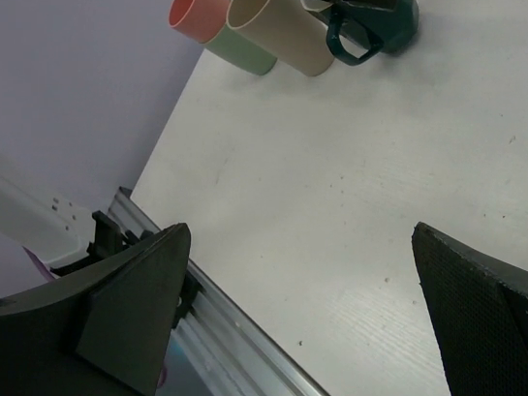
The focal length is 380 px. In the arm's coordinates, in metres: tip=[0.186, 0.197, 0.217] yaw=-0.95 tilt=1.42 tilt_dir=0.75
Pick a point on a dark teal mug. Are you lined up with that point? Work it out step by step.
Dark teal mug: pixel (386, 31)
Where the gripper would land if lowered straight down: (477, 296)
Error right in the picture ≈ -0.020 m
Error up in the picture ≈ 0.259 m
Picture right, in the arm's axes = (cos(yaw), sin(yaw)) = (cos(-0.95), sin(-0.95)) = (0.582, -0.813)
Picture up, in the arm's axes = (-sin(yaw), cos(yaw)) = (0.813, 0.582)
Move = error right × picture right + error up × picture up = -0.020 × (0.582, -0.813) + 0.259 × (0.813, 0.582) = (0.199, 0.167) m
Goal = tip + move = (0.186, 0.197) + (0.199, 0.167) = (0.385, 0.364) m
Length of the move = √(0.199² + 0.167²) = 0.260 m
Lined up (within 0.02 m)? 0.260 ≥ 0.02, so no
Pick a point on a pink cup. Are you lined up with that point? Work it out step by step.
Pink cup: pixel (199, 10)
Where the gripper would land if lowered straight down: (477, 296)
Error right in the picture ≈ -0.220 m
Error up in the picture ≈ 0.360 m
Picture right, in the arm's axes = (cos(yaw), sin(yaw)) = (cos(-0.95), sin(-0.95)) = (0.582, -0.813)
Picture up, in the arm's axes = (-sin(yaw), cos(yaw)) = (0.813, 0.582)
Move = error right × picture right + error up × picture up = -0.220 × (0.582, -0.813) + 0.360 × (0.813, 0.582) = (0.165, 0.388) m
Goal = tip + move = (0.186, 0.197) + (0.165, 0.388) = (0.351, 0.585) m
Length of the move = √(0.165² + 0.388²) = 0.422 m
Lined up (within 0.02 m)? 0.422 ≥ 0.02, so no
